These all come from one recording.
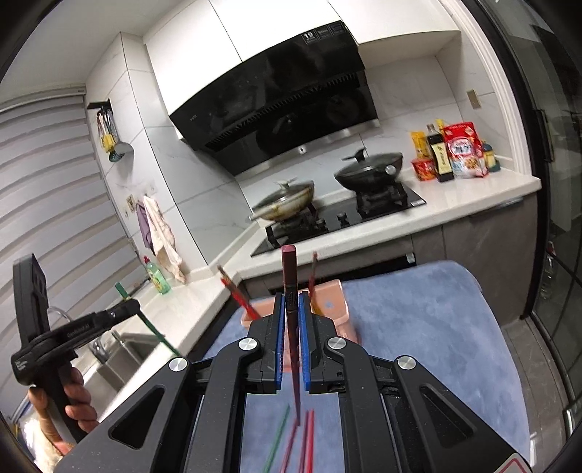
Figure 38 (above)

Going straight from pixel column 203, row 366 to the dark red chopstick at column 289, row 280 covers two inches.
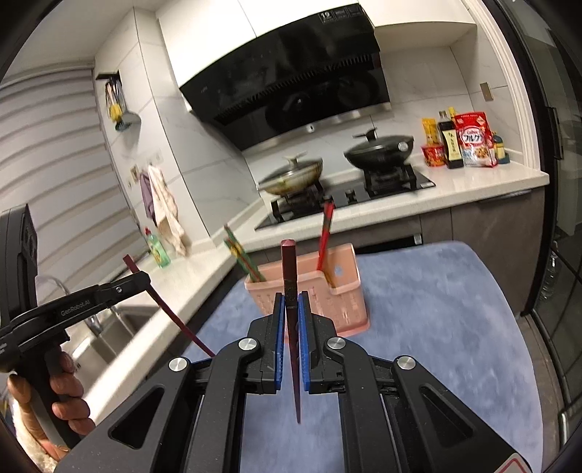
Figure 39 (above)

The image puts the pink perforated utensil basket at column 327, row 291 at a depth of thirteen inches.
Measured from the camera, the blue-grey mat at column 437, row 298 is fourteen inches away.
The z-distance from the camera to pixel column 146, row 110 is twenty-eight inches.
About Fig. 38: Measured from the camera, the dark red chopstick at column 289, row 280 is four inches away.
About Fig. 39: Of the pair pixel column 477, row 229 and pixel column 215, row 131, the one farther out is pixel column 215, row 131.
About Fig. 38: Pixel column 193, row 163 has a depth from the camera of forty inches.
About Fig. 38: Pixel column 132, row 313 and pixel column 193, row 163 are thirty-nine inches apart.
